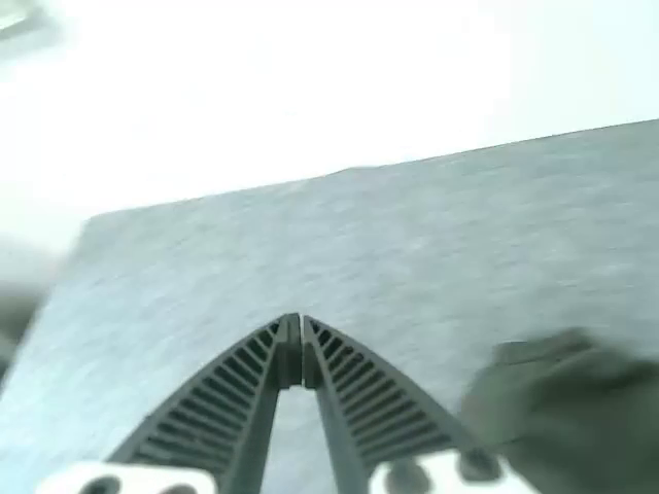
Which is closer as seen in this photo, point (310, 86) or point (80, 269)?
point (310, 86)

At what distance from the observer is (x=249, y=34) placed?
0.406 m

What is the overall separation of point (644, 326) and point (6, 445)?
0.552 metres

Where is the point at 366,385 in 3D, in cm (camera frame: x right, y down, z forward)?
(0.8, 2.9, 10.0)

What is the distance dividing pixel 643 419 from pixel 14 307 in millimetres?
930

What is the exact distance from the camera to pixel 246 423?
89 millimetres

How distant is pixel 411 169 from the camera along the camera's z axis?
0.489 metres

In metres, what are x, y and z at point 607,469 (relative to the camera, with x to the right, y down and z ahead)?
(0.171, 0.136, 0.284)

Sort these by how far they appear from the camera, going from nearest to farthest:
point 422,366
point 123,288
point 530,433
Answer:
point 530,433, point 422,366, point 123,288

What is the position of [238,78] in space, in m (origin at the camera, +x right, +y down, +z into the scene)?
(-0.085, -0.161, 0.441)

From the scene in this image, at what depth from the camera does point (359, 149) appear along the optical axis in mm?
503

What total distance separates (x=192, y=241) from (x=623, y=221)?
0.421 m

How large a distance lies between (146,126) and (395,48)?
10.50 inches

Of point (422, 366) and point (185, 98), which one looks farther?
point (185, 98)

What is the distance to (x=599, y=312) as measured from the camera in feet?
1.123

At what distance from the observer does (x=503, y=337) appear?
0.353 meters

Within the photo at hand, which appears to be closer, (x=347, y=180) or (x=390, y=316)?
(x=390, y=316)

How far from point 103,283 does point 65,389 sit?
0.124 meters

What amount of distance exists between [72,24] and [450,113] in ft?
1.164

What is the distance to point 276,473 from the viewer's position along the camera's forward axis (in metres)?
0.343

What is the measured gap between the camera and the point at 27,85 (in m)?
0.450

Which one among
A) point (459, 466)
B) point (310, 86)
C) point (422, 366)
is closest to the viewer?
point (459, 466)

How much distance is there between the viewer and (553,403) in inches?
12.41
